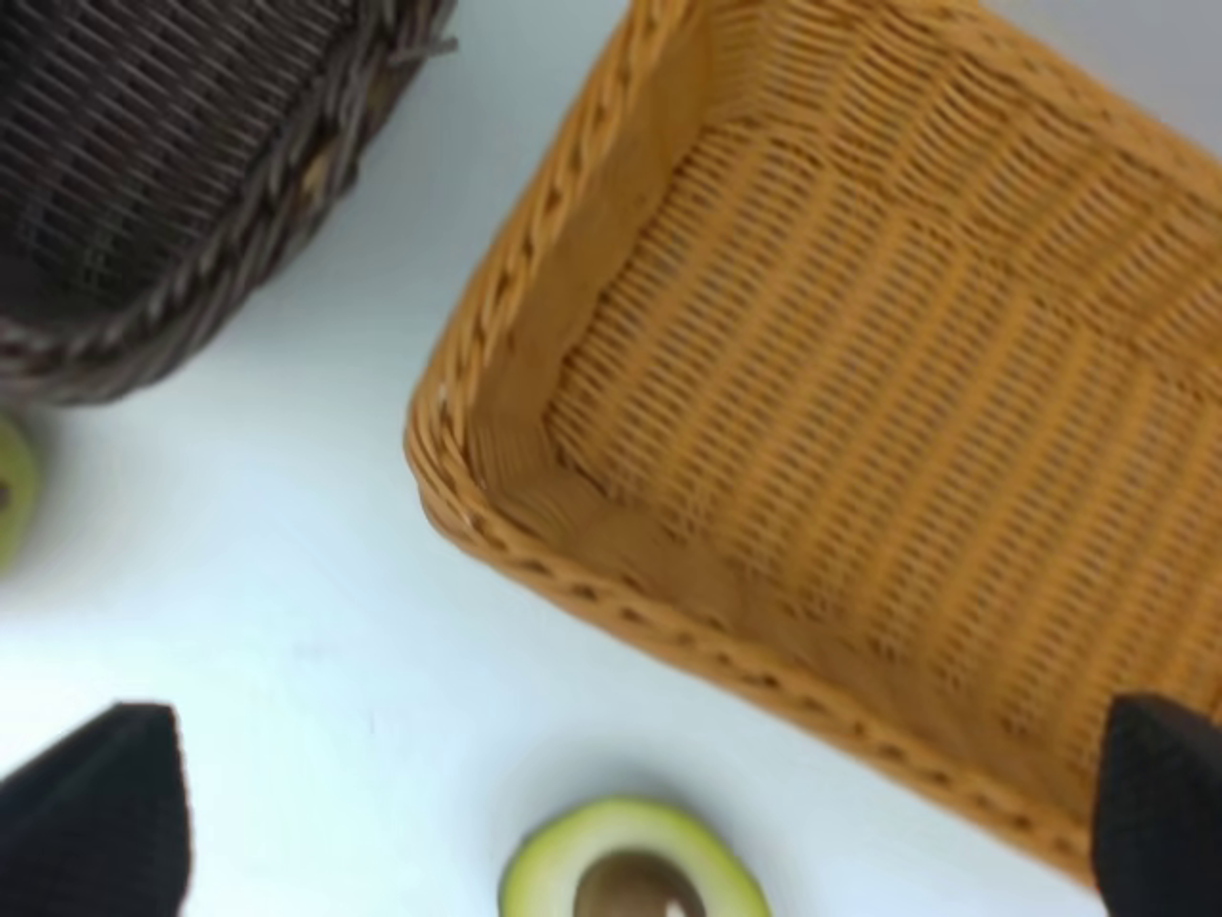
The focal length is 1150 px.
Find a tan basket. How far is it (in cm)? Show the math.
Location: (571, 554)
Opposite edges: (743, 695), (1074, 69)
Size in pixels = √((1074 - 743)² + (695 - 69)²) = 708 px
Real size ≈ 19.1 cm
Distance = focal length × real size / size in pixels = 1150 × 19.1 / 708 = 31.0 cm
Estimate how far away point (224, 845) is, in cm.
33.1
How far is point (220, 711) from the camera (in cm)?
33.3
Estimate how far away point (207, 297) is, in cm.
24.8
